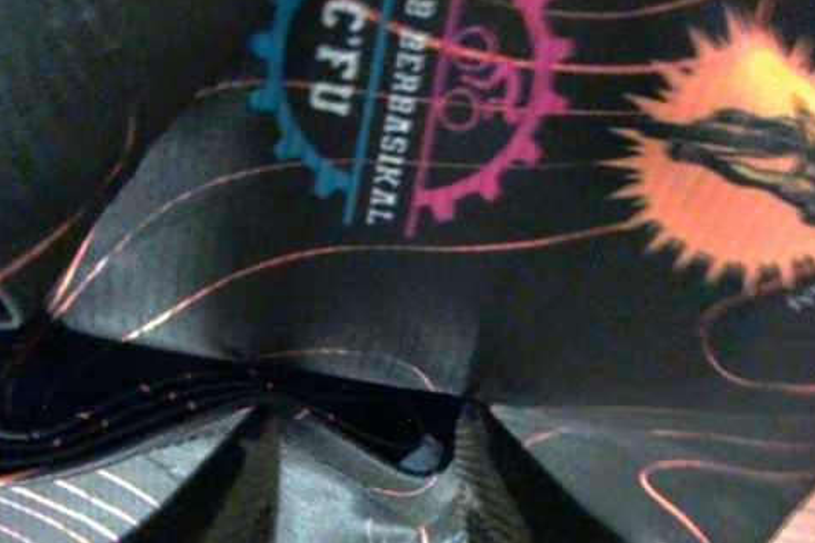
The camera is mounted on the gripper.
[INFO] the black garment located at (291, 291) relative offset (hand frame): 1cm left / 2cm up / 1cm forward.
